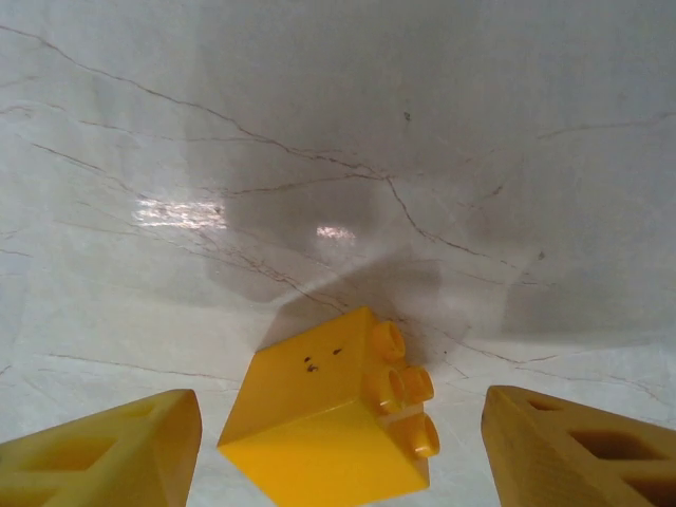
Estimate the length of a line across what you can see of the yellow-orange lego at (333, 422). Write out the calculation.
True size ≈ 5.0 cm
Endpoints: (236, 464), (430, 381)
Size in the image = √((430 − 236)² + (464 − 381)²) = 211 px
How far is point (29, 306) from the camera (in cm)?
12.3
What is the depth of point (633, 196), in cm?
8.6
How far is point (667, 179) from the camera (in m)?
0.08
